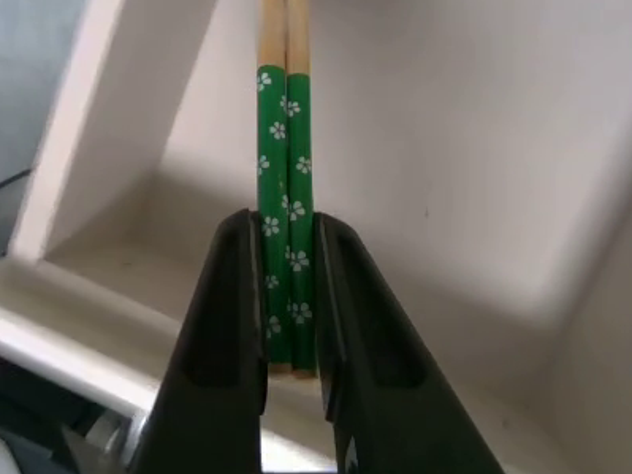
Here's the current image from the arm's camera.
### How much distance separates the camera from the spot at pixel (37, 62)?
about 30.1 inches

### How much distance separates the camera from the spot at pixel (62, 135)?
about 10.0 inches

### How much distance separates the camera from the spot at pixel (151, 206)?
about 15.6 inches

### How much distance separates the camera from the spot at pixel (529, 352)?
about 15.9 inches

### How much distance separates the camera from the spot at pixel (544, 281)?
about 15.9 inches

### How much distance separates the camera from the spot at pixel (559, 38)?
about 15.1 inches

